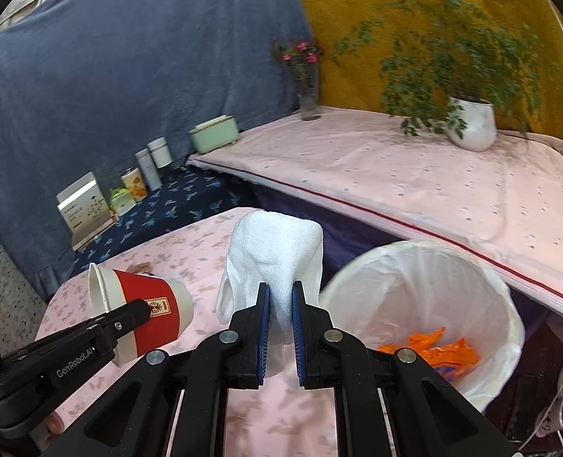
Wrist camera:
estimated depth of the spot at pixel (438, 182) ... 381 mm
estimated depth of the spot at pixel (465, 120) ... 423 mm
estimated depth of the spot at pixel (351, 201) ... 399 mm
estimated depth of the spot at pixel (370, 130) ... 723 mm
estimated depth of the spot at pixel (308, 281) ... 134 mm
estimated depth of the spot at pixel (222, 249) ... 421 mm
